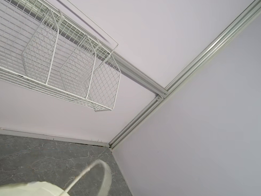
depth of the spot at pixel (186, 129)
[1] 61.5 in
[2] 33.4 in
[2] 33.4 in
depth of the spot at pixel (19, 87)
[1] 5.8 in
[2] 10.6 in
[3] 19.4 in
[3] 19.4 in
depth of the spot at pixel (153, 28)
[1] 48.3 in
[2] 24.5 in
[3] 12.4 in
[2] 24.5 in
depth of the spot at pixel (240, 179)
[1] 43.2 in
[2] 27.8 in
[2] 27.8 in
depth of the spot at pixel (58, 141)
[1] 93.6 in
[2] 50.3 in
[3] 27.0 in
[3] 27.0 in
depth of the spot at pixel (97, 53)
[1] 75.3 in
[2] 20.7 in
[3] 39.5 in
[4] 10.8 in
[2] 20.7 in
